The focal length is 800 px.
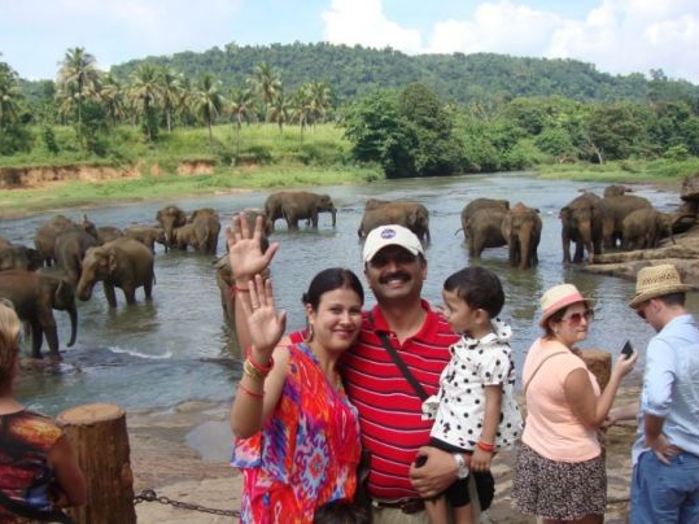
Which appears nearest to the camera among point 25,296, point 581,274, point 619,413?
point 619,413

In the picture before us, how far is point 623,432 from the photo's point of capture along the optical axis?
7081 mm

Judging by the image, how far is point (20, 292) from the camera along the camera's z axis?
37.1 ft

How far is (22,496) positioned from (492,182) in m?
60.9

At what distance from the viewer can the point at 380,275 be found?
3.16m

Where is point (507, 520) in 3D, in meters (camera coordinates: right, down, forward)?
(1.05, 1.71, 5.33)

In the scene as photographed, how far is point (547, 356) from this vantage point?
3.79 metres

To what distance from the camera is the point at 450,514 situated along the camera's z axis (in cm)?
322

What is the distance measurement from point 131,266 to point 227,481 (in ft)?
32.2

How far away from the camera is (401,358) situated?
3133mm

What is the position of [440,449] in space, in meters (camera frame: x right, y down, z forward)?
(0.35, 0.73, 3.12)

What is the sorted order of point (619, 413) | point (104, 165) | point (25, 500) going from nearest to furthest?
point (25, 500) → point (619, 413) → point (104, 165)

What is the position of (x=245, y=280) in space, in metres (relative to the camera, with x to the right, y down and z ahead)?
(-0.38, 0.07, 2.92)

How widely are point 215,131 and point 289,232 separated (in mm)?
51381

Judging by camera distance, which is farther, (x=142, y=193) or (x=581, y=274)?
(x=142, y=193)

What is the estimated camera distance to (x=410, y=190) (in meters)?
54.6

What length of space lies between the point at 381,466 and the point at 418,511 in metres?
0.26

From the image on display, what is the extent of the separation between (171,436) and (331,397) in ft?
18.6

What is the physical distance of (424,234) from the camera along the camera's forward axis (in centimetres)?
2539

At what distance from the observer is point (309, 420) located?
2867mm

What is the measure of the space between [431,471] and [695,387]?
1.55 m

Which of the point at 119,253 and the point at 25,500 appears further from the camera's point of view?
the point at 119,253

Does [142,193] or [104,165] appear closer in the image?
[142,193]
